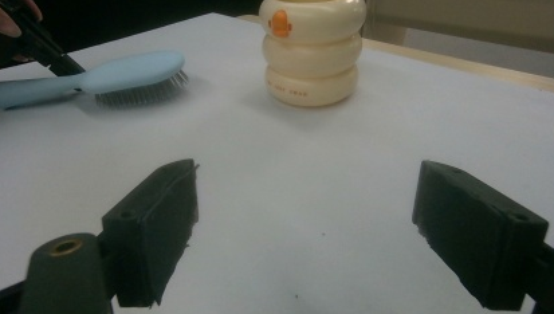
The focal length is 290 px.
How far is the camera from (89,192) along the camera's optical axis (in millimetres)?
227

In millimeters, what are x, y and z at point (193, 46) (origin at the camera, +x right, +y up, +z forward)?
(-134, 178, 468)

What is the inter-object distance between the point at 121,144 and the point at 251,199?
0.485 ft

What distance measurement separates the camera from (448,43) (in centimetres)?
145.1

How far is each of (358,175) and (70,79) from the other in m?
0.329

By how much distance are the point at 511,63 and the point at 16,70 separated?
1745mm

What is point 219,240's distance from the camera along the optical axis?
0.617 ft

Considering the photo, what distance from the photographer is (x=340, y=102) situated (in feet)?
1.024

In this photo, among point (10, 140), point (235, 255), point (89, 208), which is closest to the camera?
point (235, 255)

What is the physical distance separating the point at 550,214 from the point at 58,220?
33.7 cm

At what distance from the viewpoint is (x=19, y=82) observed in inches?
12.99

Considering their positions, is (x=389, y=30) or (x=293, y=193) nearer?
(x=293, y=193)

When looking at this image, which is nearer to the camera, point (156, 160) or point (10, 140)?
point (156, 160)

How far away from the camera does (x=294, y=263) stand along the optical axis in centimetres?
17.3

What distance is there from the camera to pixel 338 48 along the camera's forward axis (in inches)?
10.66

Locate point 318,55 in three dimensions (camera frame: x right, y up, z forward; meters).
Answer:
(0.039, 0.094, 0.270)

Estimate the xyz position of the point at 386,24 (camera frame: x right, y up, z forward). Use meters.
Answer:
(0.607, 0.730, 1.594)

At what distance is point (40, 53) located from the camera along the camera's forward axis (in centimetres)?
31.9

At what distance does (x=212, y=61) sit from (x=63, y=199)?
0.269m

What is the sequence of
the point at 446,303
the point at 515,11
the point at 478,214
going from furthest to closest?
the point at 515,11
the point at 446,303
the point at 478,214

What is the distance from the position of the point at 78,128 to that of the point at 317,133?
0.242 meters

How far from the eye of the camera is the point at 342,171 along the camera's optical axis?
23.2cm

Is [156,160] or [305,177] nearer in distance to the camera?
[305,177]
